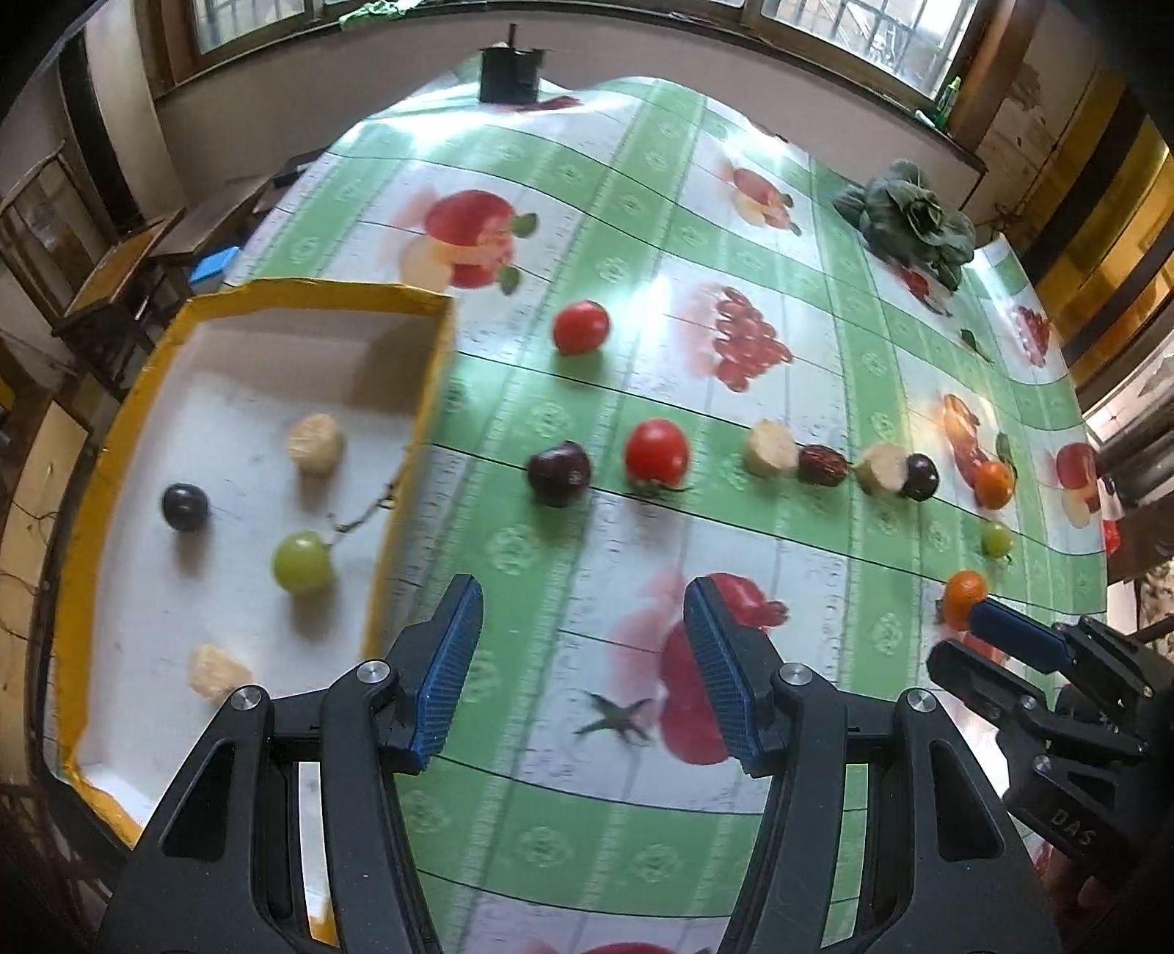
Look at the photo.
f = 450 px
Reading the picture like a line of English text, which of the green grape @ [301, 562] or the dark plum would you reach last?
The dark plum
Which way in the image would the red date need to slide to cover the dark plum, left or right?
Left
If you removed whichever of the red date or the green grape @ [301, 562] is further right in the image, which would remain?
The green grape
